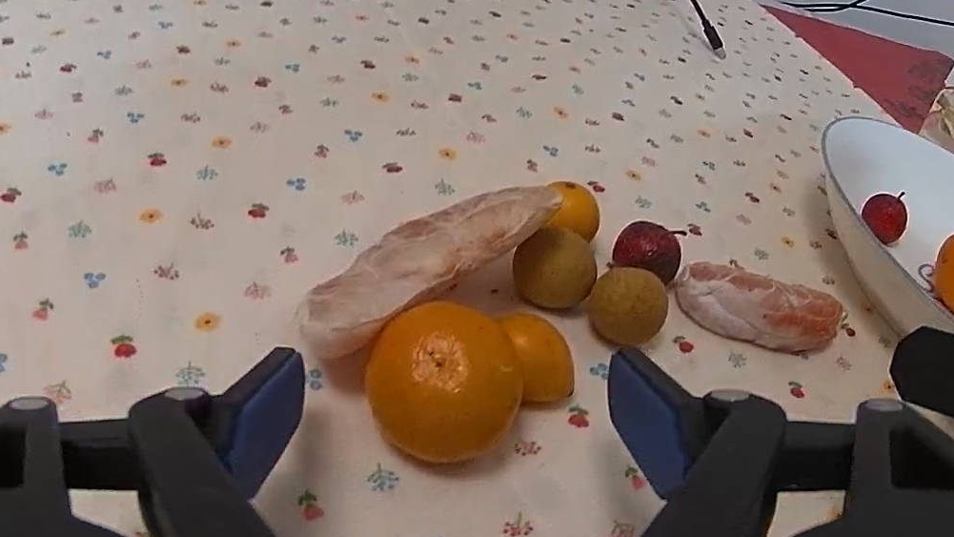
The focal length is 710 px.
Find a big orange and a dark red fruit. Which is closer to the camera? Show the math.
Big orange: pixel (444, 371), depth ≈ 16.1 cm
Dark red fruit: pixel (645, 246), depth ≈ 24.1 cm
Compare the depths: 16.1 < 24.1
Answer: big orange
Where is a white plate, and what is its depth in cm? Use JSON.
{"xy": [867, 155], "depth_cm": 34.0}
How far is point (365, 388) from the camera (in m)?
0.17
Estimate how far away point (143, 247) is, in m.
0.20
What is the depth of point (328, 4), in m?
0.38
